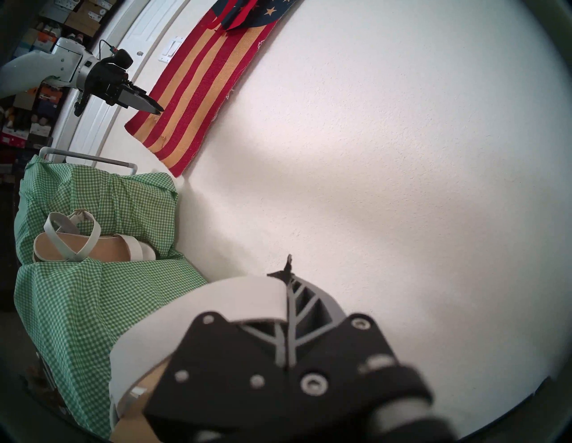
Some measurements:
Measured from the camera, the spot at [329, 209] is 0.423 m away.
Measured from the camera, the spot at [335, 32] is 0.443 m away.
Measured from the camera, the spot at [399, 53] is 0.383 m away.
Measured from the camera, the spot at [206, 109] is 0.570 m away.
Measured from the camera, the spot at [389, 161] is 0.384 m away.
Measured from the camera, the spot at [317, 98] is 0.451 m away.
